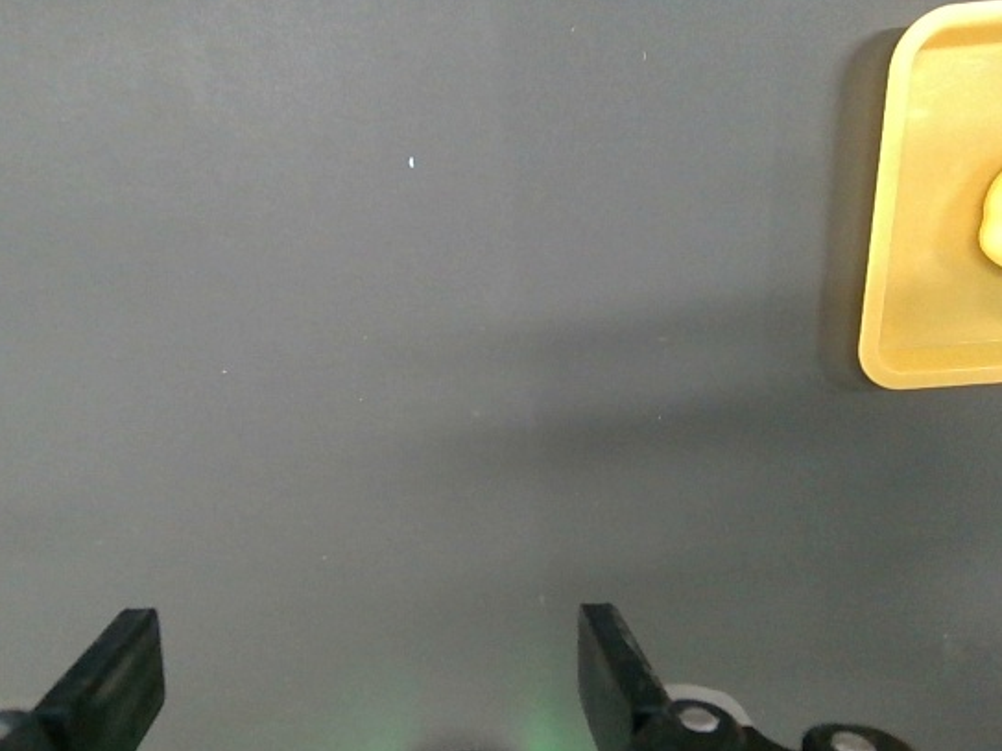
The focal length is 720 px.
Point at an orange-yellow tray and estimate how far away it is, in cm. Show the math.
Position in the image: (934, 286)
Edge pixels: (930, 13), (930, 386)
Apparent span = 386 - 13 = 373 px
True span ≈ 26.0 cm
Distance = focal length × true span / apparent span = 720 × 26.0 / 373 = 50.2 cm
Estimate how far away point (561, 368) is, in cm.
56.8
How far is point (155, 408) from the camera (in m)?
0.585
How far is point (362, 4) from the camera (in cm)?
49.2
